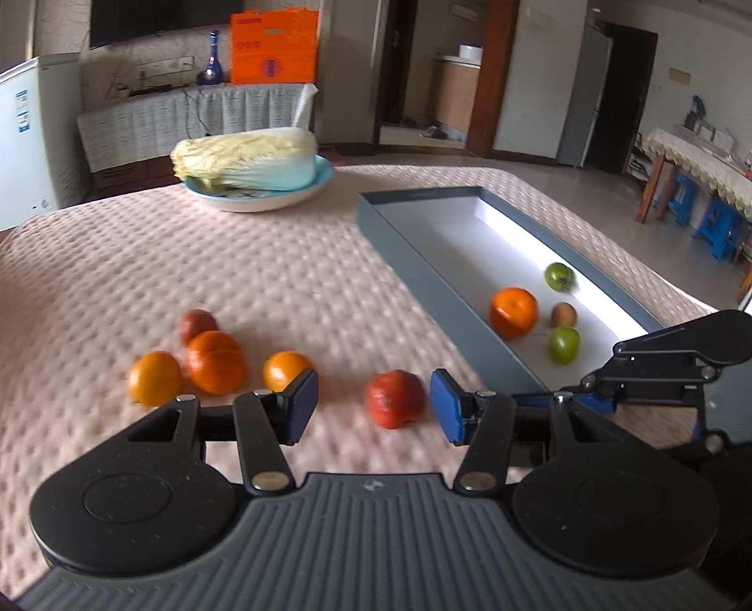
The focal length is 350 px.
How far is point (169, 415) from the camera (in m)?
0.081
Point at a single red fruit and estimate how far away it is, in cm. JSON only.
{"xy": [396, 399], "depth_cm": 18.3}
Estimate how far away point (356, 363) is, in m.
0.236
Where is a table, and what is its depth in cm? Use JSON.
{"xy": [282, 262], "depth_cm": 32.0}
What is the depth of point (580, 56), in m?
2.156
